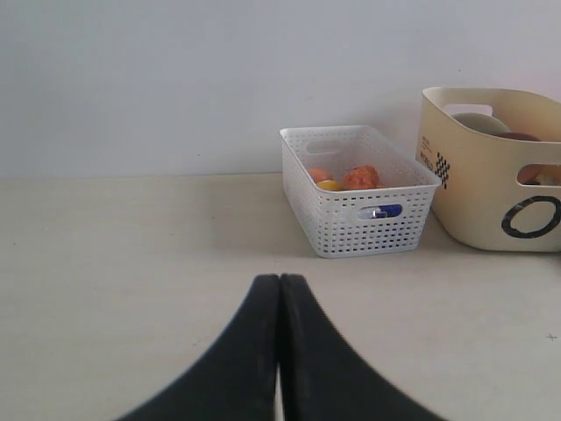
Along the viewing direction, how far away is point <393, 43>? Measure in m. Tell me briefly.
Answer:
I'd estimate 0.637 m.
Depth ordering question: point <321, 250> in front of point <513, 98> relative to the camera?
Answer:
yes
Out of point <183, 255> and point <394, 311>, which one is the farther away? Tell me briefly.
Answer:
Point <183, 255> sits farther back.
